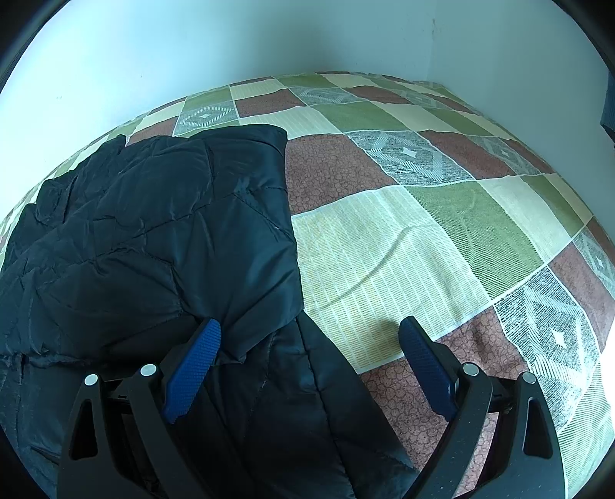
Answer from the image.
How far is the spot at 361,370 from me, looking through this camera, in cm? Leave out the unit. Answer: 9.4
Depth reading at the black quilted jacket near 146,230, in cm? Leave out the unit. Answer: 10.5
I want to know how far the checked cover near 423,238 is from the camera. Give it in cm. Leave out the unit. Answer: 13.5
Quick check: how far is the checked cover near 423,238 from the black quilted jacket near 146,230, in cm? Leave out the unit. Answer: 16.1
